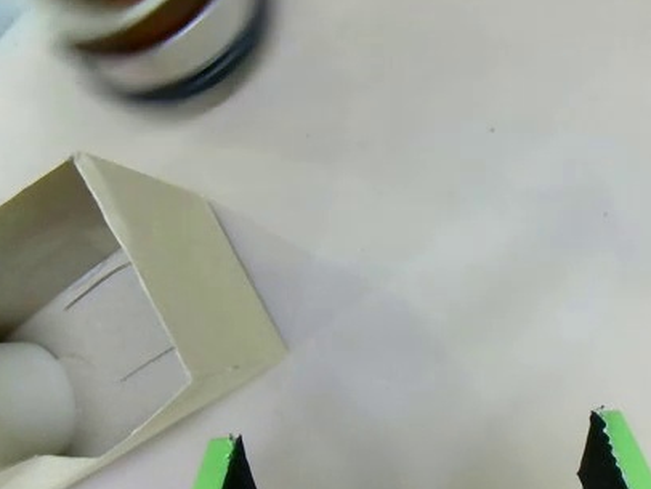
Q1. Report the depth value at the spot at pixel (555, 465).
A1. ~211 millimeters.

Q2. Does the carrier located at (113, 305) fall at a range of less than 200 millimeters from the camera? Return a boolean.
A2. False

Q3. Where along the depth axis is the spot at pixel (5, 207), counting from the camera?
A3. ~181 millimeters.

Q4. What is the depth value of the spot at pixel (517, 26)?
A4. ~240 millimeters.

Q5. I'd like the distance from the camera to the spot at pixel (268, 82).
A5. ~263 millimeters.

